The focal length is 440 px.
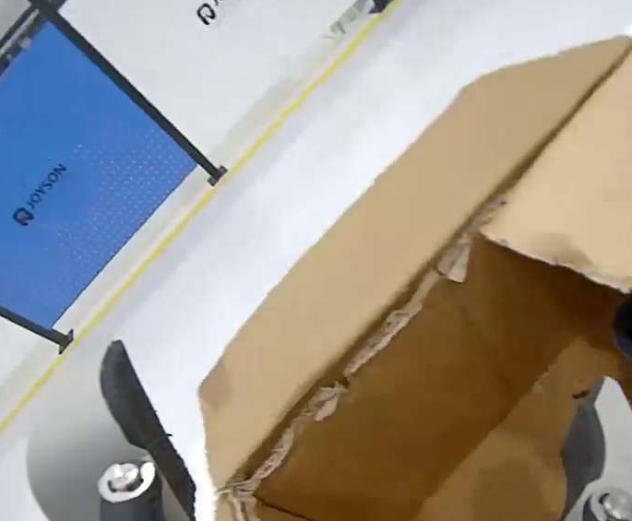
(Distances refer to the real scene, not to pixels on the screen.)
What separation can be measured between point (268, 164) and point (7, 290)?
5.436 feet

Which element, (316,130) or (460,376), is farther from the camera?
(316,130)

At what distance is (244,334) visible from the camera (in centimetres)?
28.9

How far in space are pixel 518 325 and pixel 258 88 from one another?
2.88 meters

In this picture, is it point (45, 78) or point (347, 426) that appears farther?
point (45, 78)

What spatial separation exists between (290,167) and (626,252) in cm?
230.9

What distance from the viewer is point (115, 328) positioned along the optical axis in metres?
2.52

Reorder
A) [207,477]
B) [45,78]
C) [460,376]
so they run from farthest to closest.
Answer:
[45,78]
[207,477]
[460,376]

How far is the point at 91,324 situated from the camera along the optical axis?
277.6cm

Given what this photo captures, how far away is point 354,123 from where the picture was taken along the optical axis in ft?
7.53

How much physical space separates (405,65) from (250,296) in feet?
4.57

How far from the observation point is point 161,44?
2.62m

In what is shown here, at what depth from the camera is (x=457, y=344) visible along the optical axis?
0.24 m

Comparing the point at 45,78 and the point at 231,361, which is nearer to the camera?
the point at 231,361

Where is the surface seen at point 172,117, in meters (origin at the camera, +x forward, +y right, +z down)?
(2.759, -0.794, -0.784)

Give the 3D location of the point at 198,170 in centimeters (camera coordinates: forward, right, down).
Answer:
(291.9, -70.3, -53.3)

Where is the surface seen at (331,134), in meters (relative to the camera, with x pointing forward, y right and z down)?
(2.365, 0.083, -0.615)

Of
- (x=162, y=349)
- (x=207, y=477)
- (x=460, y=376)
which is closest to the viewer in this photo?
(x=460, y=376)

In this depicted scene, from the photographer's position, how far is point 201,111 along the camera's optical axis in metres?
2.81

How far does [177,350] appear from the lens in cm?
197.7

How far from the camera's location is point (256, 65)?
2.86 meters

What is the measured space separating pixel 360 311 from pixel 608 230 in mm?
115

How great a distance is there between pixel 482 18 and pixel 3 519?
3301 millimetres
